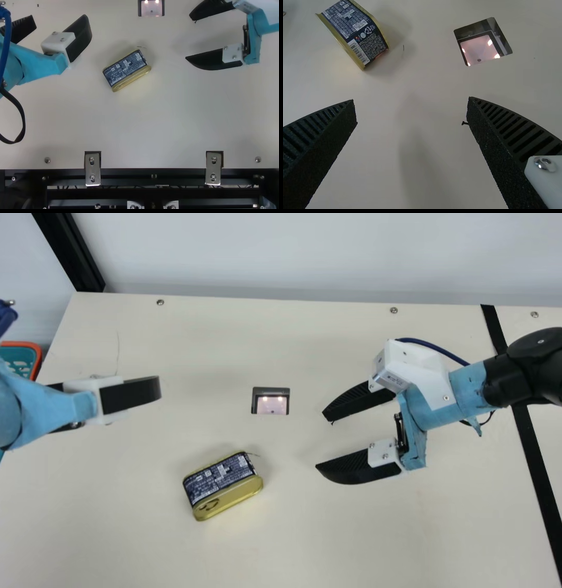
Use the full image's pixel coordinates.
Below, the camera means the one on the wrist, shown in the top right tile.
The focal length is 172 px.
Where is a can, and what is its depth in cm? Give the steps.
Position in the image: (355, 32)
Edge pixels: (339, 42), (372, 15)
Apparent span = sqrt((372 - 339)**2 + (42 - 15)**2) = 43 px
True span ~ 5.0 cm
Depth = focal length * true span / apparent span = 172 * 5.0 / 43 = 20.0 cm
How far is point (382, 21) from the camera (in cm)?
27.0
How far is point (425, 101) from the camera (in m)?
0.190
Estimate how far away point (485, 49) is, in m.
0.197
